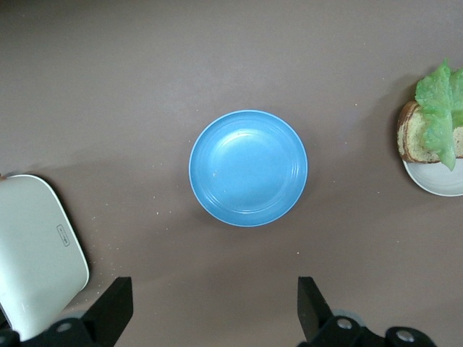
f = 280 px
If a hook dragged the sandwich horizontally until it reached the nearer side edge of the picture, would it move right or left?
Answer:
right
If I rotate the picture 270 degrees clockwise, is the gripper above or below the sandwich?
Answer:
below
